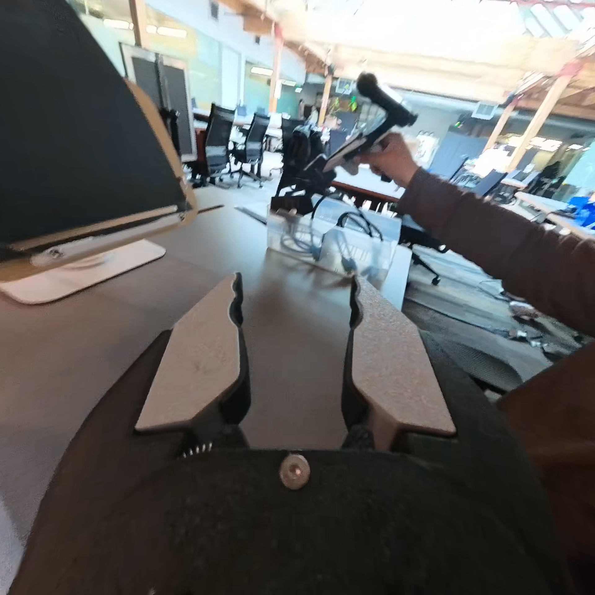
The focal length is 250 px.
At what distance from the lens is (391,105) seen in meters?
0.452

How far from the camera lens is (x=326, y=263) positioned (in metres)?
0.564

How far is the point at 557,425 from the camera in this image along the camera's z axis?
273 millimetres

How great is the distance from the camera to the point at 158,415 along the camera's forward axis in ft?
0.209

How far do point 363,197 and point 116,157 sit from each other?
1600mm

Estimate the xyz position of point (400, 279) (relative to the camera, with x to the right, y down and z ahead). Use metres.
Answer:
(0.246, -0.042, 0.593)

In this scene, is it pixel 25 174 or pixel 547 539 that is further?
pixel 25 174

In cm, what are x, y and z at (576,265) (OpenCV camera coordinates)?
(39.0, -4.4, 34.8)

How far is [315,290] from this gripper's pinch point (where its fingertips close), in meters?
0.340

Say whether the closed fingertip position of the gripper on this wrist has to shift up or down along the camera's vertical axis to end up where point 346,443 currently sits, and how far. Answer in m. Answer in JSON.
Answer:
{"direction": "down", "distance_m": 0.050}

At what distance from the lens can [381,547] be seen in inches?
1.61

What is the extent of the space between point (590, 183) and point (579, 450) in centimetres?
595.0

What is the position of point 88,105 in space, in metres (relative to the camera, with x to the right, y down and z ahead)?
(-0.285, -0.262, 0.340)

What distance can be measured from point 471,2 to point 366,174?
4949 mm

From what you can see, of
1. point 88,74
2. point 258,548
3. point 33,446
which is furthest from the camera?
point 88,74

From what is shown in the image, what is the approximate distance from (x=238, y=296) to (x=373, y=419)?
71mm

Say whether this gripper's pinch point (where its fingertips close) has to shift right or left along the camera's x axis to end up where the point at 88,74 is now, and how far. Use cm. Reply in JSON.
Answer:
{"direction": "left", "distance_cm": 29.2}

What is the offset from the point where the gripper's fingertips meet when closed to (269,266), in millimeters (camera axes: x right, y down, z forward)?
(-60, -52, 384)

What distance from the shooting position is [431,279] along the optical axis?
2.409m

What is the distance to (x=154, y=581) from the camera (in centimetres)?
3.8

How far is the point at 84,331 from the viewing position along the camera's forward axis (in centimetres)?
31.6

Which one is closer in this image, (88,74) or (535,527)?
(535,527)

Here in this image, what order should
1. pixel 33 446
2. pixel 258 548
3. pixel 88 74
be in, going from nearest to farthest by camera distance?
pixel 258 548
pixel 33 446
pixel 88 74

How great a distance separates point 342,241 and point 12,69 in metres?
0.497

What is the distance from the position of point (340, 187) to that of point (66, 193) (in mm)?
1662

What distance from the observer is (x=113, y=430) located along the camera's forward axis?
6.0 centimetres

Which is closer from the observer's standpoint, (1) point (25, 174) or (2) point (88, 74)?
(1) point (25, 174)
